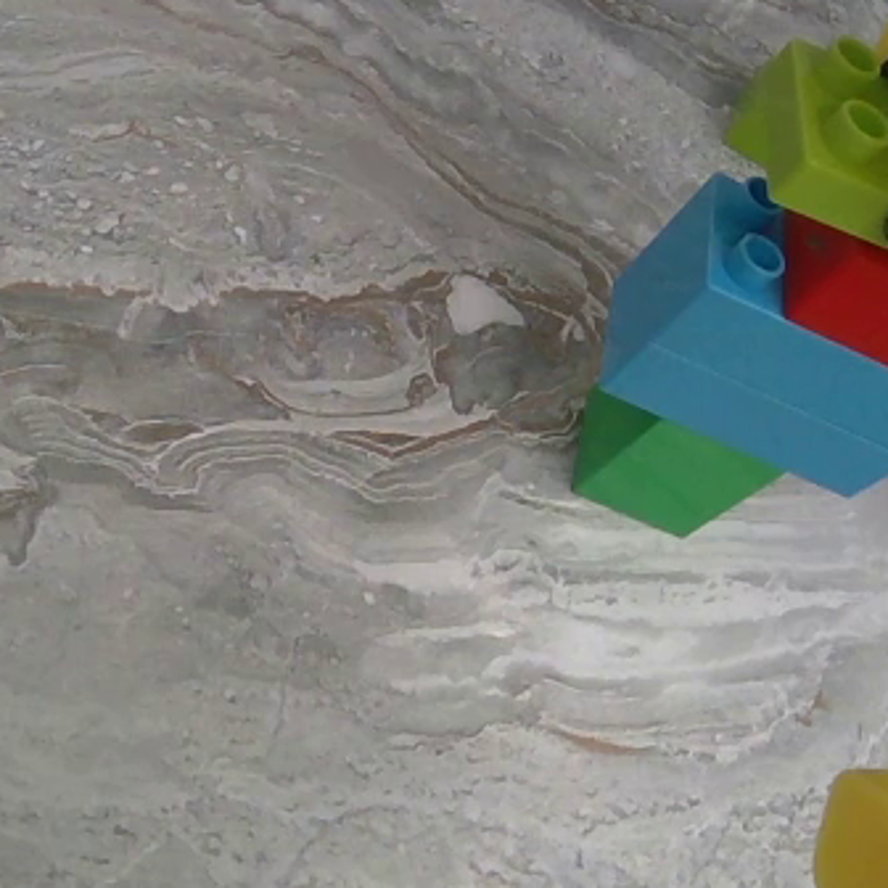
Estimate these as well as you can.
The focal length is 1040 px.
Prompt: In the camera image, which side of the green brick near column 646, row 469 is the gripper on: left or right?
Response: left

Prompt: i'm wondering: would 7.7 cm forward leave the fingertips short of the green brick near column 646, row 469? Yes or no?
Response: yes

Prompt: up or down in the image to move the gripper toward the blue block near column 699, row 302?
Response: up

